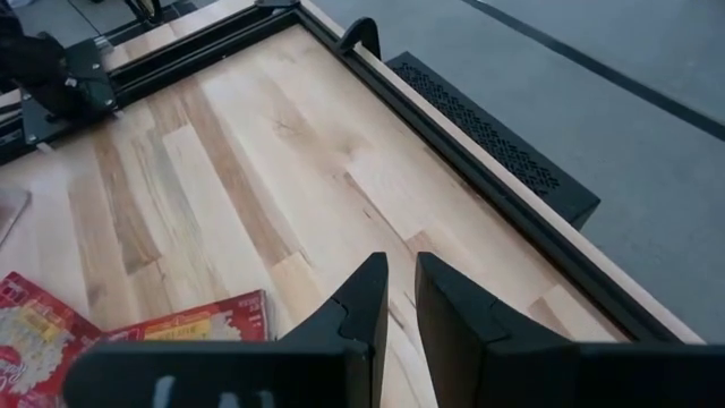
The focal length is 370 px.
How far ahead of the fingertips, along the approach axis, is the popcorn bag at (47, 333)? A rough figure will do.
Along the tool axis, the popcorn bag at (47, 333) sits beyond the tool tip by 8 inches.

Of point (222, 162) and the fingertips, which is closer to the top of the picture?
Point (222, 162) is nearer the top of the picture than the fingertips.

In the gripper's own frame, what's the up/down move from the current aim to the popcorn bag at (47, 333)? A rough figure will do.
Aligning the fingers with the popcorn bag at (47, 333), as seen in the wrist camera, takes a vertical move of 7 inches down.

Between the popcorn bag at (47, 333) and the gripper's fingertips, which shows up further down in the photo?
The popcorn bag at (47, 333) is further down in the photo.

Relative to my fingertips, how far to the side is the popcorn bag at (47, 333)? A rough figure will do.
The lateral shift required before the jaws line up with the popcorn bag at (47, 333) is 13 inches to the left.

